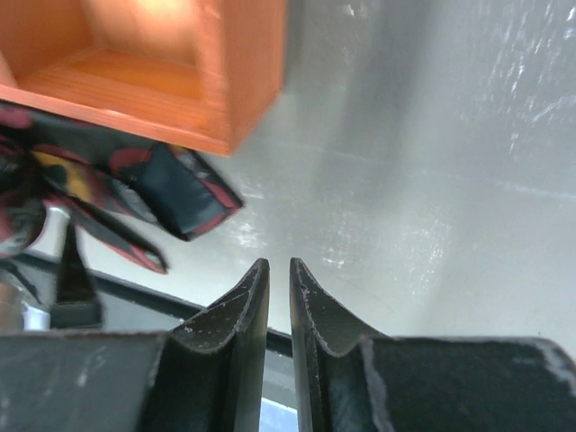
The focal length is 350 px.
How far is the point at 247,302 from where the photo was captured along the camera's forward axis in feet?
0.313

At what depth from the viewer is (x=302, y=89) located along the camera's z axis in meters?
0.142

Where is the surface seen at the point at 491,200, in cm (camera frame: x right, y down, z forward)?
(8.5, -0.8, 14.5)

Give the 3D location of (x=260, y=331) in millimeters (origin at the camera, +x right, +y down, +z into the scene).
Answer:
(-7, 31, 96)

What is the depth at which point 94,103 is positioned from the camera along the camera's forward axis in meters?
0.122

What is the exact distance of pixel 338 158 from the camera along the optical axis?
0.158m

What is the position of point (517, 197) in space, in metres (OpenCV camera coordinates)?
(0.092, -0.009, 0.141)

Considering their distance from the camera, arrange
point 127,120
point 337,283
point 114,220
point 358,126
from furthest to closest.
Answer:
point 114,220
point 337,283
point 358,126
point 127,120

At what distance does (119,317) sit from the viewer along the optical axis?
1.303 feet

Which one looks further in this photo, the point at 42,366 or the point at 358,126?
the point at 358,126

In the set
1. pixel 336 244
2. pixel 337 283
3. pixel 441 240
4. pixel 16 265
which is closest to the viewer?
pixel 441 240

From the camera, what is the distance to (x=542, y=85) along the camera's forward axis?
11.2cm

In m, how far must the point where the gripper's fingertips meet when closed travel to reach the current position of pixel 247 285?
0.041

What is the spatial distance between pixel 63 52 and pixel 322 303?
141 millimetres

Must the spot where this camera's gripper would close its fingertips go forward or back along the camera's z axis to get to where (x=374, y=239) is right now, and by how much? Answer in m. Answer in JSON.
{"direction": "forward", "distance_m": 0.035}

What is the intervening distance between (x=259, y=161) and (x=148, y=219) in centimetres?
9.6

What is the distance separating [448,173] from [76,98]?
145 millimetres

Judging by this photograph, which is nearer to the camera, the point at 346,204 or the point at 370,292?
the point at 346,204

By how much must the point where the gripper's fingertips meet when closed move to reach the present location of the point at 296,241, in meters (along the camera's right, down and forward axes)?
(0.009, -0.007, 0.058)

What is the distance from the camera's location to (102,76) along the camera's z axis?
0.443ft

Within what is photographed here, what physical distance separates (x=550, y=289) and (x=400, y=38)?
0.449 feet

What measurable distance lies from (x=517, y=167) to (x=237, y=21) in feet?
0.372

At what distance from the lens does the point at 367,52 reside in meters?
0.124

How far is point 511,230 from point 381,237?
58 mm

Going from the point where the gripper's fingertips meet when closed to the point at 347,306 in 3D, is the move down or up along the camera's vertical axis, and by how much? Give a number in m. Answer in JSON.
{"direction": "down", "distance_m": 0.038}

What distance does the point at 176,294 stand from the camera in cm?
31.5

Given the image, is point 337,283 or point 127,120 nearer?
point 127,120
